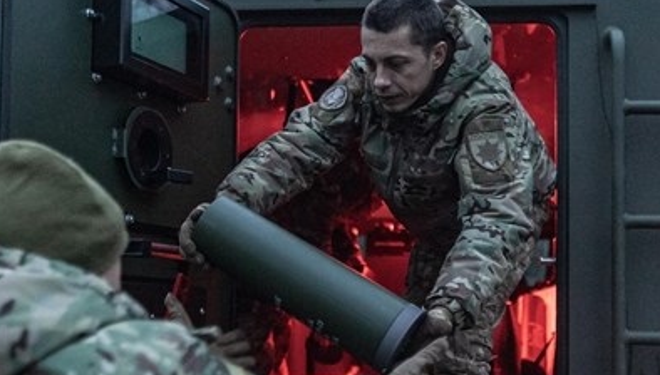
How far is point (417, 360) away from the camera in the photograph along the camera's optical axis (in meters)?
2.17

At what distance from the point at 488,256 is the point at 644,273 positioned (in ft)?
1.71

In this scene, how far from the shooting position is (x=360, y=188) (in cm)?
390

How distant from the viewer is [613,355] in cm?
288

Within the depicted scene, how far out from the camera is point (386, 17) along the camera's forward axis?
9.60ft

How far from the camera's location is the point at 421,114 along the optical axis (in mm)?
3098

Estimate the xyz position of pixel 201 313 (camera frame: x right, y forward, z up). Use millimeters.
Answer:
(-365, 3331, -360)

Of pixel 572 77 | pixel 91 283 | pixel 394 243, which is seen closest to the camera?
pixel 91 283

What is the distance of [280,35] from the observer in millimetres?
3921

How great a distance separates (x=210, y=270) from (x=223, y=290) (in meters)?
0.13

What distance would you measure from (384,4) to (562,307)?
0.91 m

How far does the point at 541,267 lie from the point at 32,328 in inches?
137

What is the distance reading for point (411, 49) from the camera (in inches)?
115

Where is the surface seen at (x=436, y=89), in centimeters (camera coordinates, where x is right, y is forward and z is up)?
(27, 305, 25)

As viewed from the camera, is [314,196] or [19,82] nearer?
[19,82]

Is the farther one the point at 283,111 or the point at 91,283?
the point at 283,111

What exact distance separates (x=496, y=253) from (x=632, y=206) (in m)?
0.50

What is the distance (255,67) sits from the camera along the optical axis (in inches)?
162

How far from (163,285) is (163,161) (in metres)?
0.33

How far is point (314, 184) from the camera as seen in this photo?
3.75m

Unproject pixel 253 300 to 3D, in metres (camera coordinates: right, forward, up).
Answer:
(-0.23, 3.49, -0.34)

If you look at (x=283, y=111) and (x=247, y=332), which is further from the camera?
(x=283, y=111)

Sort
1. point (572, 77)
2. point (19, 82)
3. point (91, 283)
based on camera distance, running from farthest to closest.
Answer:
1. point (572, 77)
2. point (19, 82)
3. point (91, 283)
